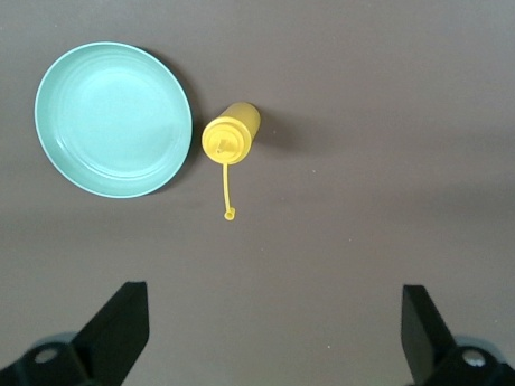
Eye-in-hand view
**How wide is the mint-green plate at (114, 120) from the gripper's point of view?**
The width across the mint-green plate at (114, 120) works out to 197 millimetres.

